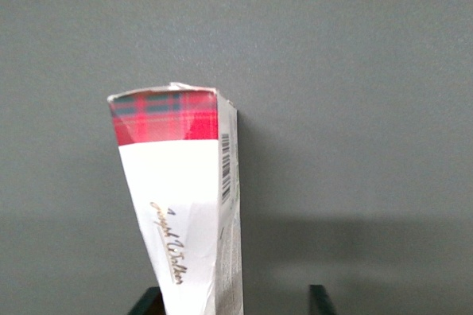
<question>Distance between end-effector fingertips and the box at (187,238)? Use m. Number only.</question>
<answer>0.068</answer>
